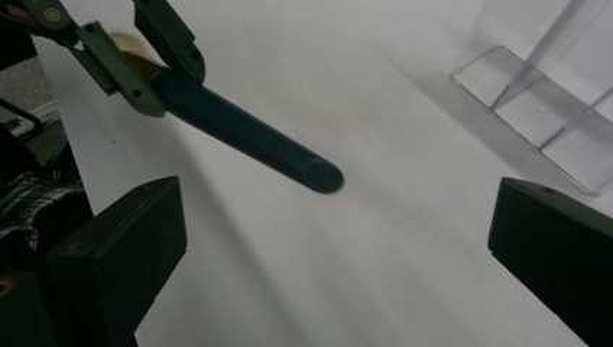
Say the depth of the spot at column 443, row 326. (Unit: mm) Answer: 174 mm
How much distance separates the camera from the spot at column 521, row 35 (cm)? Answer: 18.1 cm
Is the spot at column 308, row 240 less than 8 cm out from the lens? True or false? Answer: False
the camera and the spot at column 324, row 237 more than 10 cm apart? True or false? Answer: True
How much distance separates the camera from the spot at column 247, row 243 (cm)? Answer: 20.3 cm
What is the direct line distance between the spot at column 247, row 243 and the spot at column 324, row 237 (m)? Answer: 0.050 m
